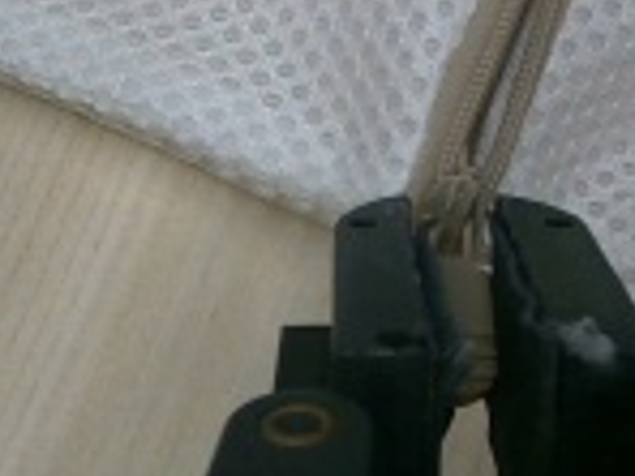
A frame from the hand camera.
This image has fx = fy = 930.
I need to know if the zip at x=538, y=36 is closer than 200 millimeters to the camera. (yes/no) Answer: yes
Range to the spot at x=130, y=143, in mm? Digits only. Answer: 153
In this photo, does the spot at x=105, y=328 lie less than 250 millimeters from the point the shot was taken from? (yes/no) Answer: yes
